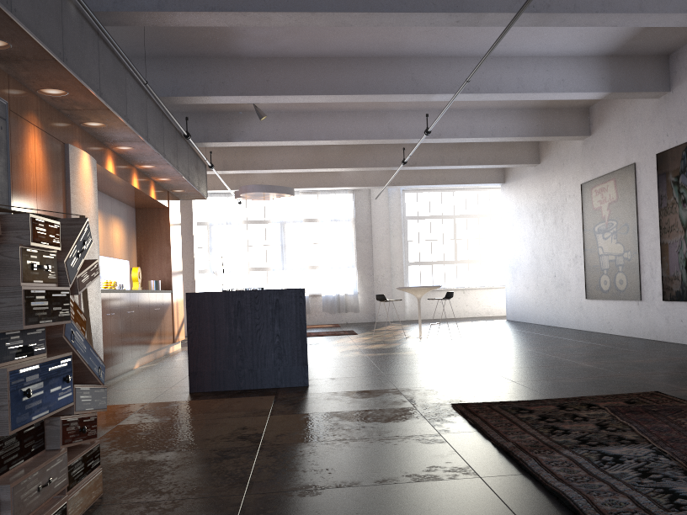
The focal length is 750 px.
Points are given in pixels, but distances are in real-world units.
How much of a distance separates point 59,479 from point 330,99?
7691 mm

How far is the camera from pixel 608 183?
12.2 metres

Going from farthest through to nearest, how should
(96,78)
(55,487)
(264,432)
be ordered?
(96,78), (264,432), (55,487)

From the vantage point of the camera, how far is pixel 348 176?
1849cm

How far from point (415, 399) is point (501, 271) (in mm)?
16093

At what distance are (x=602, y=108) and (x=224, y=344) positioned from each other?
8.23 m

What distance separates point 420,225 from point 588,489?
733 inches

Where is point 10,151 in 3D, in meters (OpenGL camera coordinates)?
(-2.58, 0.82, -6.02)

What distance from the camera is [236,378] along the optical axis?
727 cm

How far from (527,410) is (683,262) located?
5.74 m

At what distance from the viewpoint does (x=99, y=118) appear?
24.8ft

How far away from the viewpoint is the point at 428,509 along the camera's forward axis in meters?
3.02

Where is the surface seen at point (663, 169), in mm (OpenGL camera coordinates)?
(4512, 1248, -10290)

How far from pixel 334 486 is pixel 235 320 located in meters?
3.98

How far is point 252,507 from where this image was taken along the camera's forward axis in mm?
3206

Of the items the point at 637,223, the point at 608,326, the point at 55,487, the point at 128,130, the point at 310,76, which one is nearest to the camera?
the point at 55,487

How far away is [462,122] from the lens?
12832 mm

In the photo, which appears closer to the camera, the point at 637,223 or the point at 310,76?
the point at 310,76

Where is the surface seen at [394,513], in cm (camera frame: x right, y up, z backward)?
(21, -104, -300)

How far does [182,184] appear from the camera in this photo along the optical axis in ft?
39.8

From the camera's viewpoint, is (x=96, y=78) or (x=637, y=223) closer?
(x=96, y=78)

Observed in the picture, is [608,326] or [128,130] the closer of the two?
[128,130]

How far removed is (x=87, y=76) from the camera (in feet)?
21.3
